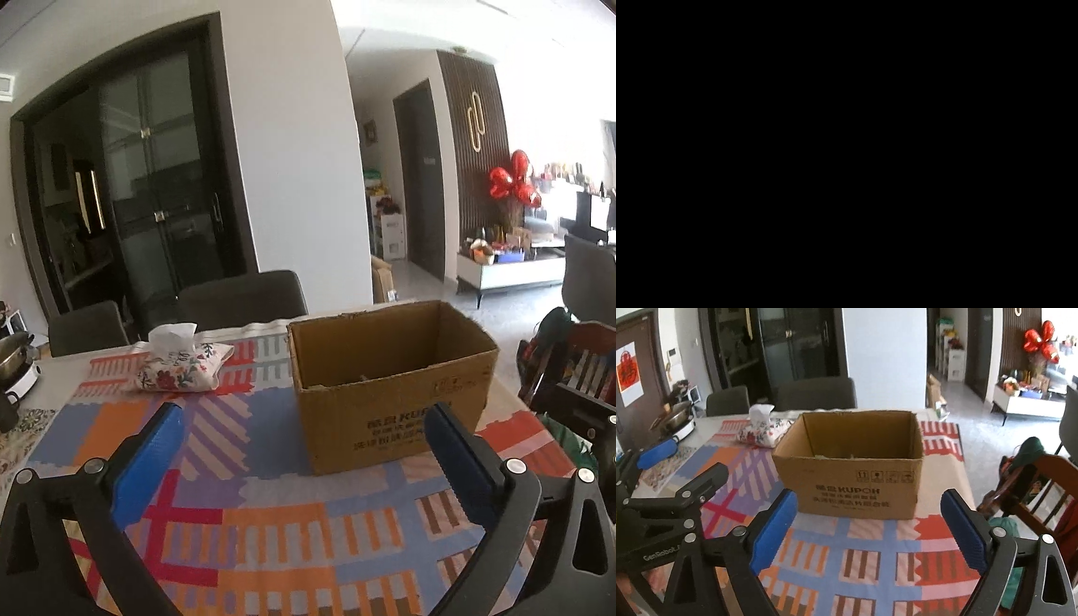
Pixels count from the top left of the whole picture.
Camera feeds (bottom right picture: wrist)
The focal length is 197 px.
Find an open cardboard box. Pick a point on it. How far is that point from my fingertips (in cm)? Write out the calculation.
Where the fingertips would meet: at (871, 487), depth ~ 12.9 cm
Open cardboard box: at (853, 466), depth ~ 26.7 cm
Forward = object depth - fingertip depth = 26.7 - 12.9 = 13.8 cm
Right of the fingertips ~ -2.3 cm
Down from the fingertips ~ 0.8 cm
Straight-line distance = sqrt(forward**2 + right**2 + down**2) = sqrt(13.8**2 + (-2.3)**2 + 0.8**2) = 14.0 cm
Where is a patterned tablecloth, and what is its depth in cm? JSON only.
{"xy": [866, 558], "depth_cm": 27.5}
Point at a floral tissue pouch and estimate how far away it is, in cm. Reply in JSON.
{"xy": [761, 429], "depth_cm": 55.5}
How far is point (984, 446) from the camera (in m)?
1.686
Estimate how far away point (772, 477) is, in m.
0.451
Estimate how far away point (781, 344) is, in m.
1.469
